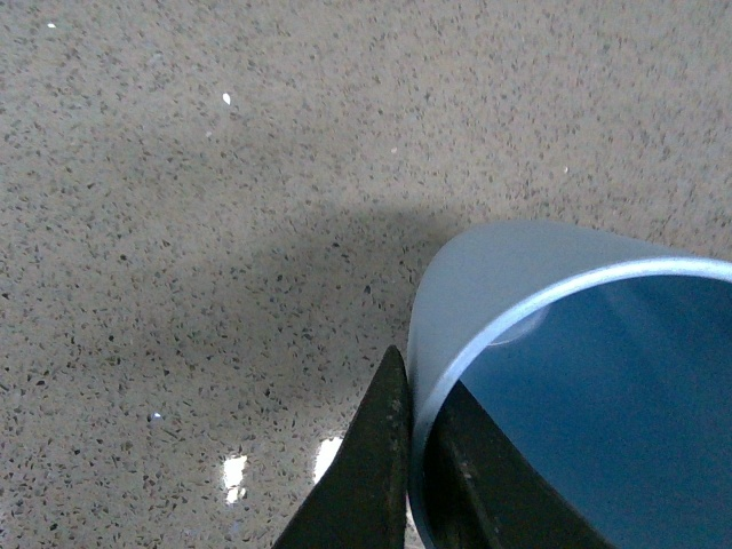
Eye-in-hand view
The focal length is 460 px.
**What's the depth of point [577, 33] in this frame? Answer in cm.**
Estimated at 24.8 cm.

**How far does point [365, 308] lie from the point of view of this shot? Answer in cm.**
About 20.6 cm.

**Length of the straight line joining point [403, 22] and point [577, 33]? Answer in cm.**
I'd say 9.8 cm.

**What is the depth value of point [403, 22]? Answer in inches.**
Maybe 9.1 in.

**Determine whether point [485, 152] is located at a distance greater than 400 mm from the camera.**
No

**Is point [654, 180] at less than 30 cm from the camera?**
Yes

